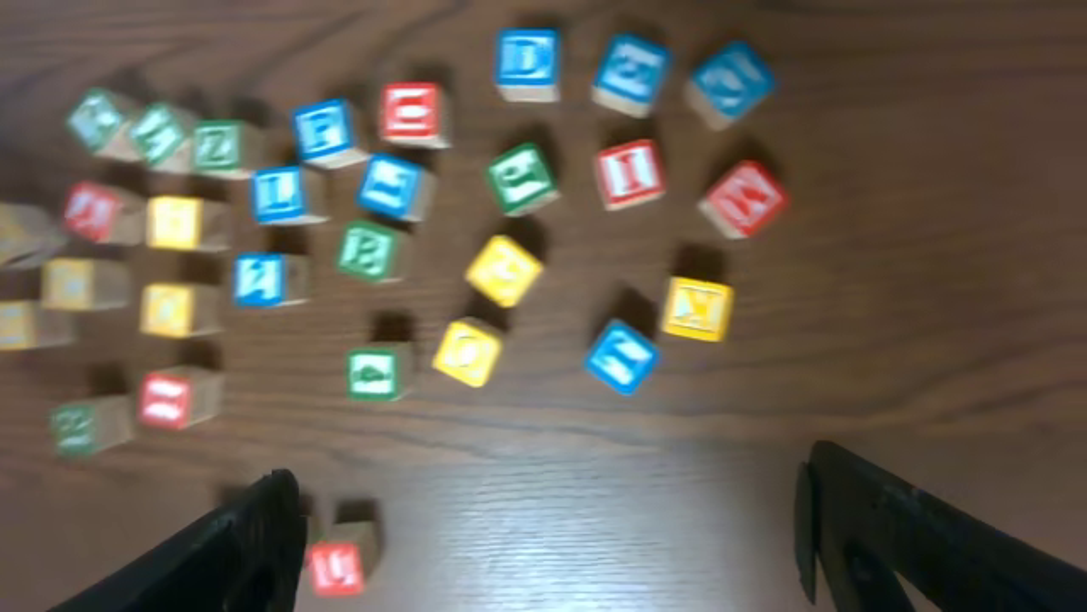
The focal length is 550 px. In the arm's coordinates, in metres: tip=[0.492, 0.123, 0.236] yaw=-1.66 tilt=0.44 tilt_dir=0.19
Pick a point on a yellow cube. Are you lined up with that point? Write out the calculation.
Yellow cube: at (503, 271)
Spot straight below the gripper: (588, 363)
Error right in the picture ≈ -0.047 m
Error up in the picture ≈ 0.051 m
Picture right, in the arm's axes = (cos(yaw), sin(yaw)) = (cos(-1.66), sin(-1.66)) = (-0.089, -0.996)
Picture up, in the arm's axes = (-sin(yaw), cos(yaw)) = (0.996, -0.089)
Move = error right × picture right + error up × picture up = -0.047 × (-0.089, -0.996) + 0.051 × (0.996, -0.089) = (0.055, 0.042) m
Target = tip + move = (0.492, 0.123) + (0.055, 0.042) = (0.547, 0.165) m
Length of the move = √(0.055² + 0.042²) = 0.069 m
Lined up (within 0.02 m)? 0.069 ≥ 0.02, so no
